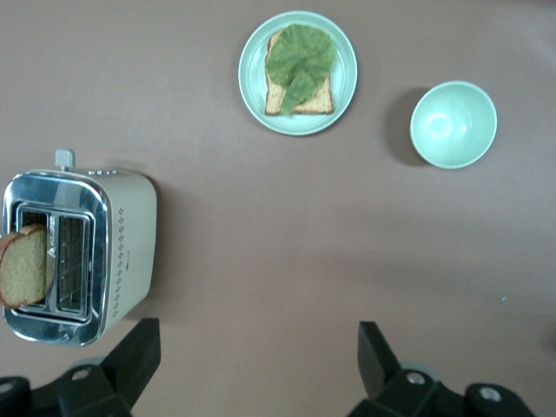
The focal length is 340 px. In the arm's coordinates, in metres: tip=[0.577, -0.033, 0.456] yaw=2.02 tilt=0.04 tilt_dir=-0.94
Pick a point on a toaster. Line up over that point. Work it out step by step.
Toaster: at (97, 213)
Spot straight below the gripper: (286, 221)
Error right in the picture ≈ -0.250 m
Error up in the picture ≈ 0.038 m
Picture right, in the arm's axes = (cos(yaw), sin(yaw)) = (cos(2.02), sin(2.02)) = (-0.434, 0.901)
Picture up, in the arm's axes = (-sin(yaw), cos(yaw)) = (-0.901, -0.434)
Move = error right · picture right + error up · picture up = -0.250 · (-0.434, 0.901) + 0.038 · (-0.901, -0.434) = (0.074, -0.242) m
Target = tip + move = (0.577, -0.033) + (0.074, -0.242) = (0.651, -0.275) m
Length of the move = √(0.074² + (-0.242)²) = 0.253 m
Lined up already (within 0.02 m)? 0.253 ≥ 0.02, so no
